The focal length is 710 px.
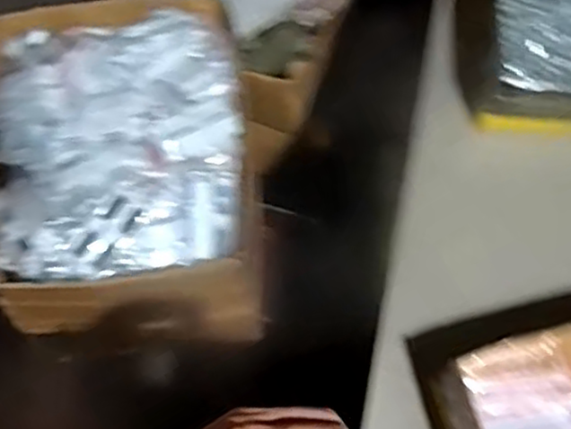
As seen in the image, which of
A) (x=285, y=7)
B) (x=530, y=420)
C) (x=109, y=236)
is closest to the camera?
(x=530, y=420)

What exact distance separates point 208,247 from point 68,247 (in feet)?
0.417

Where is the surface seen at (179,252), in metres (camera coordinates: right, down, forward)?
(-0.100, 0.037, 0.663)

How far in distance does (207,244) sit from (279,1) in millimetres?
421

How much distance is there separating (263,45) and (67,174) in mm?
351

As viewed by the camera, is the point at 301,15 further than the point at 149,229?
Yes

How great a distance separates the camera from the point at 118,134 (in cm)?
67.8

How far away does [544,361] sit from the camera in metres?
0.550

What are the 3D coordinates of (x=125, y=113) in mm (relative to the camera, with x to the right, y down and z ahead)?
(-151, -92, 688)

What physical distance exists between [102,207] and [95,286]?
2.87 inches

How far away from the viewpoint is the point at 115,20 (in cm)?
73.5

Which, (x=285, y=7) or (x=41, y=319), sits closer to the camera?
(x=41, y=319)

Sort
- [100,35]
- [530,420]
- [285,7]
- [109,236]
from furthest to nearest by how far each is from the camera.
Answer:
[285,7] > [100,35] > [109,236] > [530,420]

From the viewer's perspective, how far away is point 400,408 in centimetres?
55.7

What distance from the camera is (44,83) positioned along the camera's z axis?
0.683 m

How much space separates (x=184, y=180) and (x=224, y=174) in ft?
0.126

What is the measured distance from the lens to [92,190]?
670mm

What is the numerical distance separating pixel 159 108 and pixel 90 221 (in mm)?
126

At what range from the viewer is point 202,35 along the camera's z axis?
734mm

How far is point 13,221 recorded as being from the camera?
25.88 inches

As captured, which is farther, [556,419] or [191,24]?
[191,24]

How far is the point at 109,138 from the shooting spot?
0.679m

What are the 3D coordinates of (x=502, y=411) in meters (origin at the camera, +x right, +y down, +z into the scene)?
(0.168, 0.154, 0.539)
